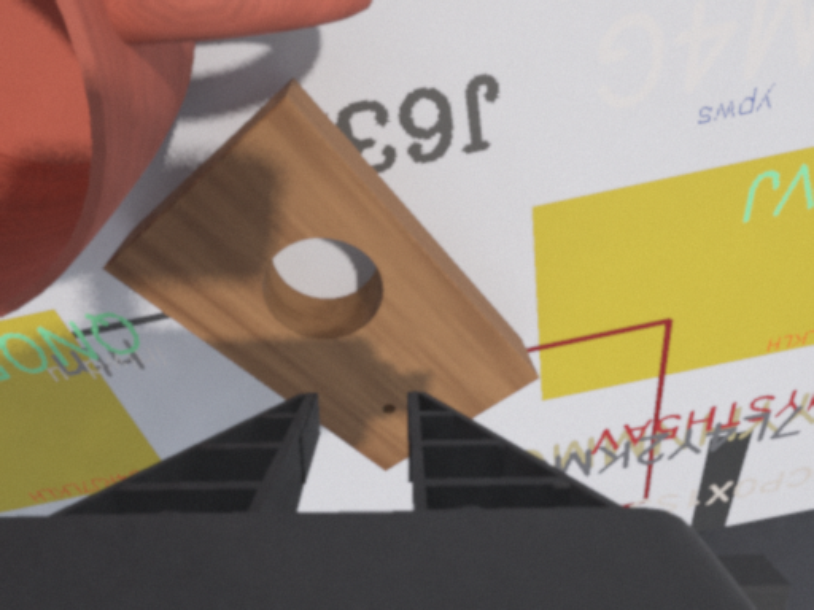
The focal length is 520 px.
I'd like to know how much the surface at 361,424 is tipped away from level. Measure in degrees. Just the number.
0
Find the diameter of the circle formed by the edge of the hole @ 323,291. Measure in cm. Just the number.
3.2
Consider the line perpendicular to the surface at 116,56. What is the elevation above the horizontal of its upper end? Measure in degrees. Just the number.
0
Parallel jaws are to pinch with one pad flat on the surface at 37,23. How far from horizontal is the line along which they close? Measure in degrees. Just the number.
90
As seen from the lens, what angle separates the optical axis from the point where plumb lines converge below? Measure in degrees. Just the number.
35
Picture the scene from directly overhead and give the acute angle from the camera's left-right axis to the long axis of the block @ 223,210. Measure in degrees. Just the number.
52
